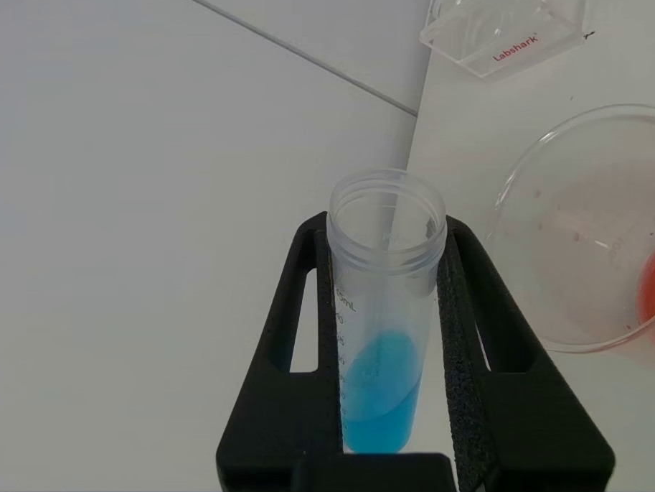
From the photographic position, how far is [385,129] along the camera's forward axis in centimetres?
45.4

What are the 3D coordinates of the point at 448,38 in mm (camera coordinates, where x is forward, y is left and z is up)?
(330, -87, 150)

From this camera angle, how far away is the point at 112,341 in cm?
33.0

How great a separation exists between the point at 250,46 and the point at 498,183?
0.762 feet

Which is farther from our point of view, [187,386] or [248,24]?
[248,24]

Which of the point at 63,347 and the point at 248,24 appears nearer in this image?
the point at 63,347

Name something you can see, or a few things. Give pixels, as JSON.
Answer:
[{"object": "clear test tube", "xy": [384, 307]}]

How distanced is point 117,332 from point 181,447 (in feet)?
0.324

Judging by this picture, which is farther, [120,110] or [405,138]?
[405,138]

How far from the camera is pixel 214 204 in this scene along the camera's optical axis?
0.370 meters

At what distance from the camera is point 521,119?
0.331 meters

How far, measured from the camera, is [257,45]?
39.3 centimetres

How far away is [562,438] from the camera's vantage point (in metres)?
0.064

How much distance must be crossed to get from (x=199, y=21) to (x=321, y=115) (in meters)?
0.124

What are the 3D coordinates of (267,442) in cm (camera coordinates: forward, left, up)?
(6.7, 0.9, -2.9)

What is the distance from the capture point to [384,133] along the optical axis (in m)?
0.453

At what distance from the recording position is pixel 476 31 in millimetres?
321

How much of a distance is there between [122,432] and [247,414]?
308 mm
